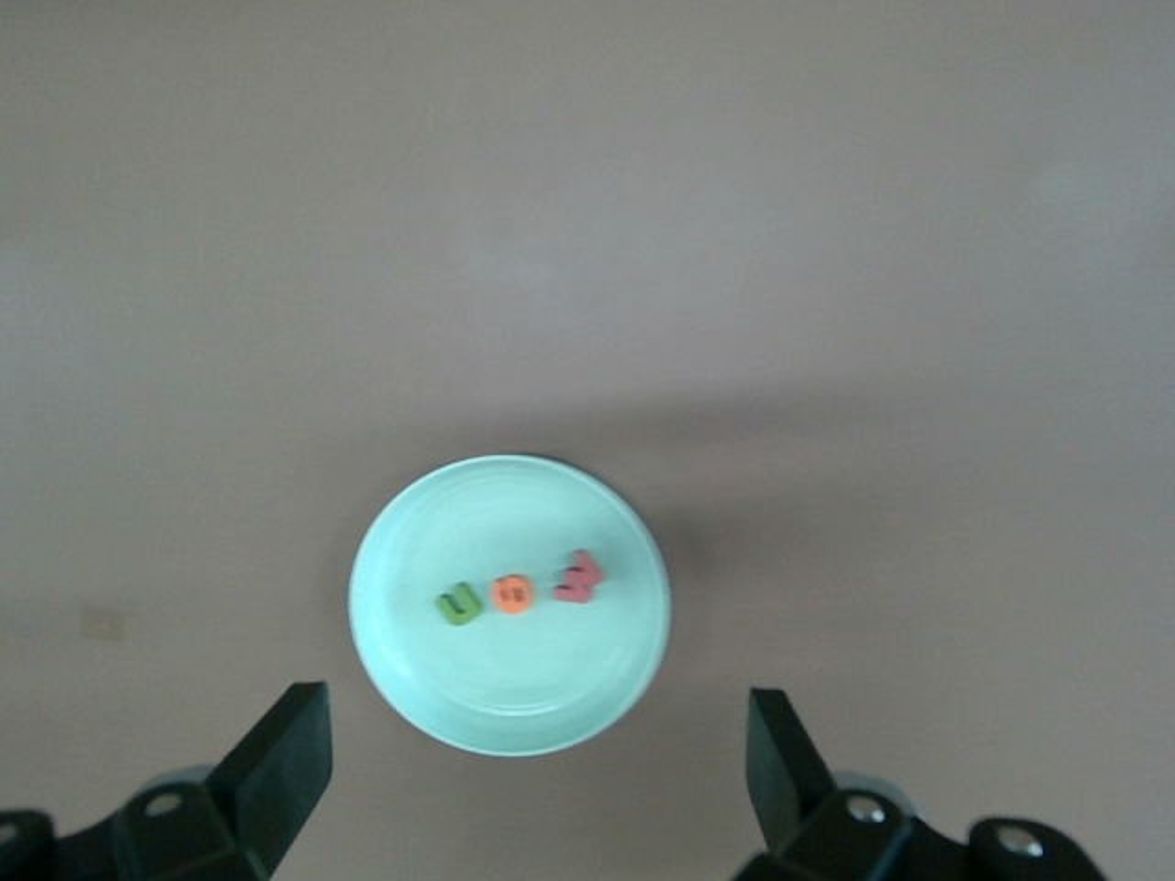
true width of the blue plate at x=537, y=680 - 19.8 centimetres
